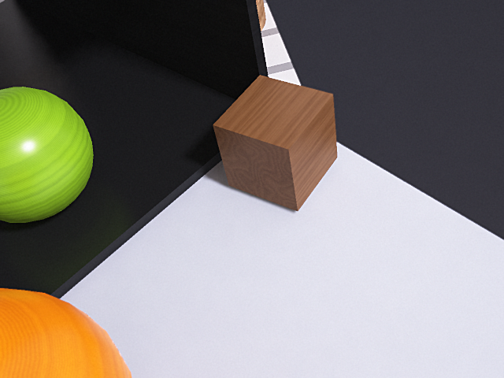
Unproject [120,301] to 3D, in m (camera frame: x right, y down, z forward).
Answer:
(-0.055, 0.047, 0.250)

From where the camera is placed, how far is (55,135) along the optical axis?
0.814 ft

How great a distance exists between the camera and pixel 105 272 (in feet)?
0.859

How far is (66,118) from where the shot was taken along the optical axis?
25.6 cm

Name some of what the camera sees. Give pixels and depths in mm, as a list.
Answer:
- cube (278, 140): 243 mm

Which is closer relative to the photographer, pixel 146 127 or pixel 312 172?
pixel 312 172

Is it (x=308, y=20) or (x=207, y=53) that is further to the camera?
(x=308, y=20)

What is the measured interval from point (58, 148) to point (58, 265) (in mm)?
51

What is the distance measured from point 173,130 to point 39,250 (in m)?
0.090

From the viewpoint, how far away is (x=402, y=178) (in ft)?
3.787

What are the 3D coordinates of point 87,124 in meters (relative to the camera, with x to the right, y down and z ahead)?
(-0.089, -0.035, 0.324)

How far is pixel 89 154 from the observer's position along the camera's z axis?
0.873 feet

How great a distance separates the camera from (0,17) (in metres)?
0.426

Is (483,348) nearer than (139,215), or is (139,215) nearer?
(483,348)

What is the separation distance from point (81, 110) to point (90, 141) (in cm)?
7.0

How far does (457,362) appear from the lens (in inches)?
8.24

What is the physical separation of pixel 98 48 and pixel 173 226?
0.159m

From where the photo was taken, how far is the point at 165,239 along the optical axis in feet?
0.883
